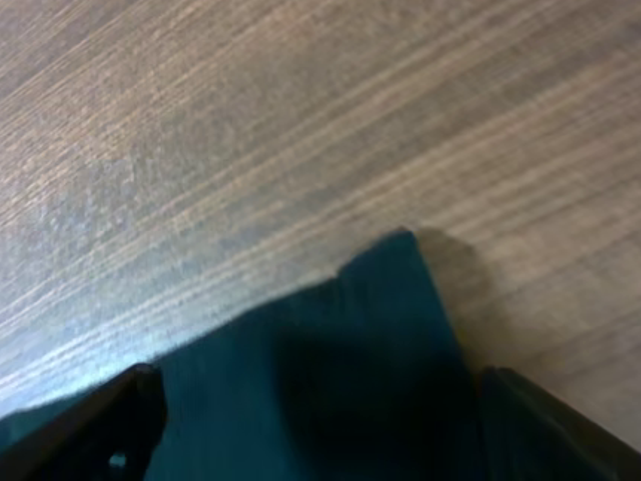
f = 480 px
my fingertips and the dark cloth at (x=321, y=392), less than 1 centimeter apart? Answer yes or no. no
